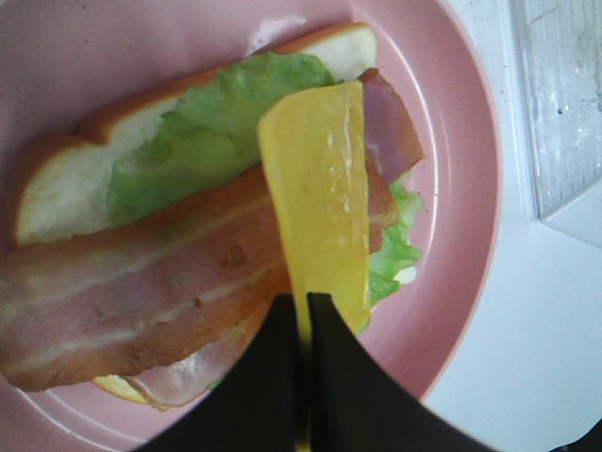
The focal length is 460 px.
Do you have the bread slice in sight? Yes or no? yes
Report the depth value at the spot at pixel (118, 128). I'd say 129 mm.
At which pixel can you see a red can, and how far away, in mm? I can't answer that: there isn't a red can in the photo.
